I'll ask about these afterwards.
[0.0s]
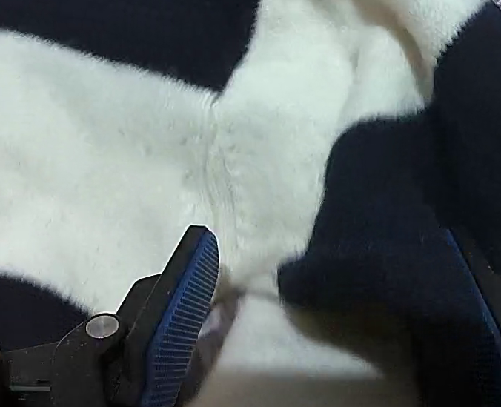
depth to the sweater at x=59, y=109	0.164 metres.
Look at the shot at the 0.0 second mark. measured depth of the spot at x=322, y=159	0.138 metres.
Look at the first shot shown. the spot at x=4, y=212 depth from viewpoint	0.156 metres.
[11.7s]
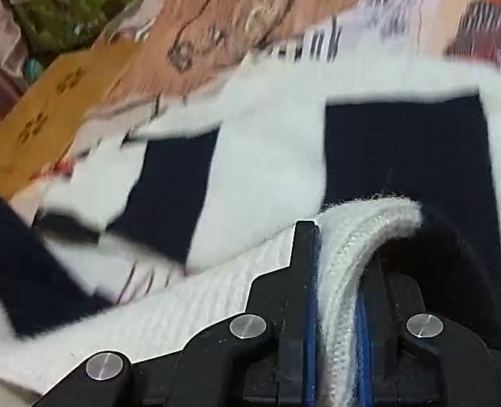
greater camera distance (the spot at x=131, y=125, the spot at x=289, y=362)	The spot at x=131, y=125.
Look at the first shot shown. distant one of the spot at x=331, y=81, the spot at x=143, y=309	The spot at x=331, y=81.
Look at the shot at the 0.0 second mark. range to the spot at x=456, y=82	0.115 metres.
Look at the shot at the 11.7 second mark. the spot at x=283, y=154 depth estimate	0.304 metres.
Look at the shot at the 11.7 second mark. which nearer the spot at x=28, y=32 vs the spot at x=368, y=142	The spot at x=368, y=142.
